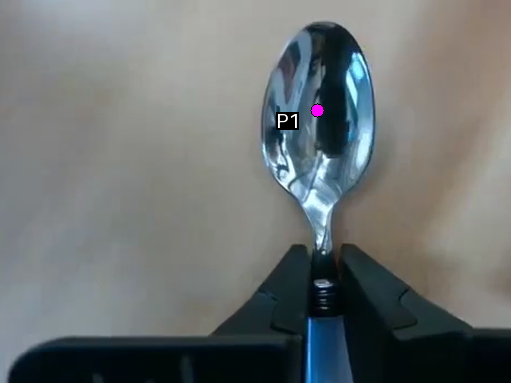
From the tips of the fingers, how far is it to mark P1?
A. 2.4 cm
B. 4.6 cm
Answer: B.
